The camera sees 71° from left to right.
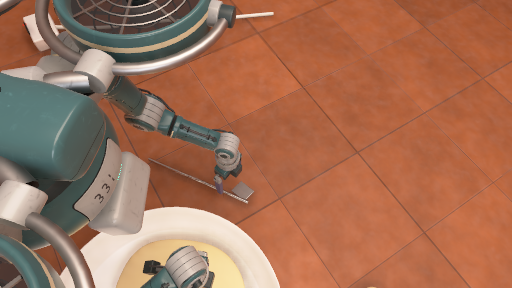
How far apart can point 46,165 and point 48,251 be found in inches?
32.80

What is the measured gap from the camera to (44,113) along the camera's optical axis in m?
0.41

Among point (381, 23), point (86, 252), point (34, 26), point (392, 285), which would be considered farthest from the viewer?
point (381, 23)

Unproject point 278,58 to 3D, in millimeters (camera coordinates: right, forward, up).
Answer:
(94, 1490, 357)

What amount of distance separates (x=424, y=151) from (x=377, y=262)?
0.46 meters

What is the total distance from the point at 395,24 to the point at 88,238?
1.51 m

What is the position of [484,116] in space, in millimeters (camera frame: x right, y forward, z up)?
(891, 1392, 107)

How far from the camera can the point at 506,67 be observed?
1.52 m

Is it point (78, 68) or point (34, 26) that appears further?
point (34, 26)

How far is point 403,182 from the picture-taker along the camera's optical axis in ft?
4.08

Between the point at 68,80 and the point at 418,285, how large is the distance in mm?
1087

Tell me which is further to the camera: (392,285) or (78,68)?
(392,285)

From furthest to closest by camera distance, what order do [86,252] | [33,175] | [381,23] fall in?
[381,23] > [86,252] > [33,175]

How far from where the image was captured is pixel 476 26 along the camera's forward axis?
1.63 m

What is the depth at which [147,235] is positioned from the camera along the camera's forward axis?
1.07 meters

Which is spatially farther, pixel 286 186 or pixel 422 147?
pixel 422 147

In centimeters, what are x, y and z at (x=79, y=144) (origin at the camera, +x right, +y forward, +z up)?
(-21.7, 43.9, -0.1)

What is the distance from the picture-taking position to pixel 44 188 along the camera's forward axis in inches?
19.52

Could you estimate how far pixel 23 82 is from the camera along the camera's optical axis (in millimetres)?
435

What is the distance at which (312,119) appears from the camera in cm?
135.2

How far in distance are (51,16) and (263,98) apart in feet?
3.29

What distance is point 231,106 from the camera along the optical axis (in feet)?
4.48

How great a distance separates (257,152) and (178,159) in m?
0.28
